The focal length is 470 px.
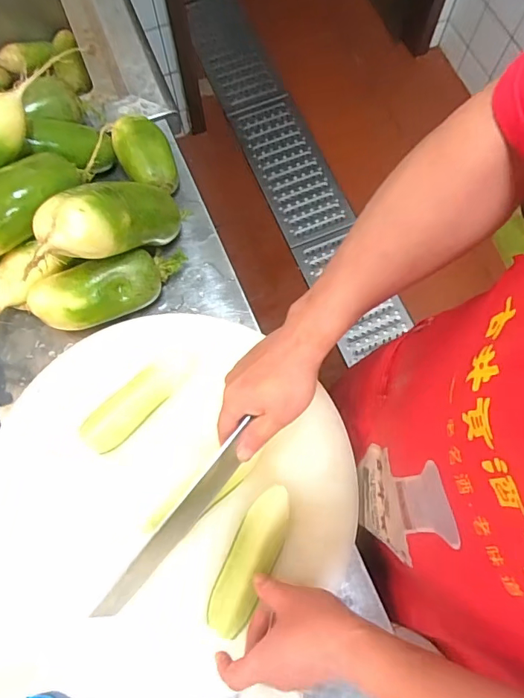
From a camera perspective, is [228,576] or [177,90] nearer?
[228,576]

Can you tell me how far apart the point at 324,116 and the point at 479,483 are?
1683 mm

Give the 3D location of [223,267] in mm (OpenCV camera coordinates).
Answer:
(-55, -116, 672)

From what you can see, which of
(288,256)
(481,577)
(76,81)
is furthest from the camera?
(288,256)

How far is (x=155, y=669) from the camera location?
1.650 ft

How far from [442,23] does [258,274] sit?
44.19 inches

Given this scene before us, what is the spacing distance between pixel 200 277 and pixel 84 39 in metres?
0.542

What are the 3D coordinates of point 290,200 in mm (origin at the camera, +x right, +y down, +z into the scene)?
(97, -504, 1598)

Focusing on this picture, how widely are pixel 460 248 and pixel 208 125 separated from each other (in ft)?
5.092

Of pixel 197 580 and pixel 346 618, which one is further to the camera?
pixel 197 580

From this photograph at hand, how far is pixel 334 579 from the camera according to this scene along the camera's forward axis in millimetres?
518

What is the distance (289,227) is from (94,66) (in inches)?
33.13

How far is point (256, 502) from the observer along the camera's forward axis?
51.2cm

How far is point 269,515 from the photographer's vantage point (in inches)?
19.91

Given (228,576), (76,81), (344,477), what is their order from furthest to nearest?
(76,81), (344,477), (228,576)

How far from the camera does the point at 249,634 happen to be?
0.466 m

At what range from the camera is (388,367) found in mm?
515

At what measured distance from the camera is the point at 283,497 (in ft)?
1.669

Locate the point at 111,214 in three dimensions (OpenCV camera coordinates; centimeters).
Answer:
(-16.6, -14.8, 51.9)

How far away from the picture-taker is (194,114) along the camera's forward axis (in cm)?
166.6

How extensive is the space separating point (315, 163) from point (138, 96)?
0.989 meters

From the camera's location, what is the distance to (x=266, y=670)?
40.6cm
